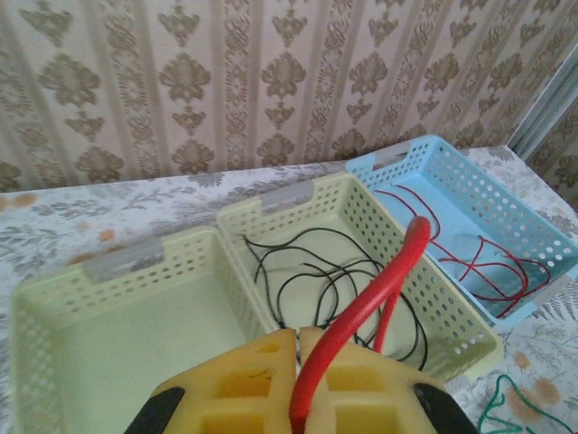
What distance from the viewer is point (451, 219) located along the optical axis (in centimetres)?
59.0

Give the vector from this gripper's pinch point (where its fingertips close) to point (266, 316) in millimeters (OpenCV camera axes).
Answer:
(-27, 63, 255)

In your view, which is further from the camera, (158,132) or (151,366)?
(158,132)

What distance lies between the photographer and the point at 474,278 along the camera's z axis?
1.684 ft

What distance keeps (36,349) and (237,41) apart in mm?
420

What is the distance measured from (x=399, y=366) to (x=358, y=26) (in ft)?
1.730

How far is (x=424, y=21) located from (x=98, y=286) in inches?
22.24

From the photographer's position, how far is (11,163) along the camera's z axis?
1.634 ft

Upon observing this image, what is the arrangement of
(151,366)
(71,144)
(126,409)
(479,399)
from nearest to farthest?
(126,409), (151,366), (479,399), (71,144)

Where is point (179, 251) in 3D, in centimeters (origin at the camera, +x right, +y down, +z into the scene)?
(-13.1, 4.0, 40.7)

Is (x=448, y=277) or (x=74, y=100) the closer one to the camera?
(x=448, y=277)

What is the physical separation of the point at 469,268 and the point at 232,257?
1.113 feet

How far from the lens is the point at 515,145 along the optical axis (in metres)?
0.784

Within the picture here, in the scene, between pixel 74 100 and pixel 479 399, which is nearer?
pixel 479 399

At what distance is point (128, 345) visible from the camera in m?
0.389

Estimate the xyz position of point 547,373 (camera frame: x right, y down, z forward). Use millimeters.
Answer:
(319, 195, 434)

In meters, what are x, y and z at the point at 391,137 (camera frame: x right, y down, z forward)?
(0.192, -0.154, 0.680)

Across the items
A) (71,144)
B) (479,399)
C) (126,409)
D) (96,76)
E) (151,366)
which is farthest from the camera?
(71,144)

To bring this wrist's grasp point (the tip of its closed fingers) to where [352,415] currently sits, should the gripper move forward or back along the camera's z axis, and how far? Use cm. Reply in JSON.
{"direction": "back", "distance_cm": 3.5}

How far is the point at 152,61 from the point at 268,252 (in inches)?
11.53

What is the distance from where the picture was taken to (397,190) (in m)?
0.620

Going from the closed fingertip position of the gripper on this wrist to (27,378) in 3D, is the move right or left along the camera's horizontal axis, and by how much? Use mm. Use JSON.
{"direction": "left", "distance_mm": 230}

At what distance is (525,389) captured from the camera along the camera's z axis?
0.417m

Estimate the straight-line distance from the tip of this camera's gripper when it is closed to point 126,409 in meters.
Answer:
0.343

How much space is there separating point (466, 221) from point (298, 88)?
35.5 cm

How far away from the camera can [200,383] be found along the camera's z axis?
6.5 cm

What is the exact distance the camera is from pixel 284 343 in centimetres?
8.1
